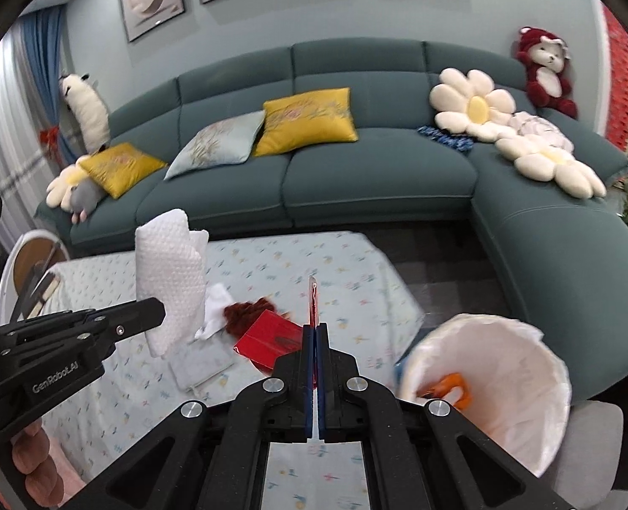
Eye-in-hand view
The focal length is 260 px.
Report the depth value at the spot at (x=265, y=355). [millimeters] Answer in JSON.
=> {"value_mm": 123}
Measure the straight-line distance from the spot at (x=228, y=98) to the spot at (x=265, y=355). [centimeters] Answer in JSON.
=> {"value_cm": 150.5}
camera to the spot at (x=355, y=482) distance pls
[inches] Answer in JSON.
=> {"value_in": 8.0}
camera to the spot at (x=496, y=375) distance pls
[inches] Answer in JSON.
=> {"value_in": 13.1}
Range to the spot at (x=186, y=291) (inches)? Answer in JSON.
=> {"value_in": 6.2}
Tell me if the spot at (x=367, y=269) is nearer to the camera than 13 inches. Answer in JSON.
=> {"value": false}
